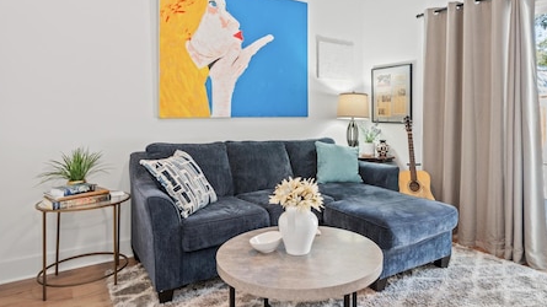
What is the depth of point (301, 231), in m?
1.789
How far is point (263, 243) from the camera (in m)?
1.845
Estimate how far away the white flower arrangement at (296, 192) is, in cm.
180.5
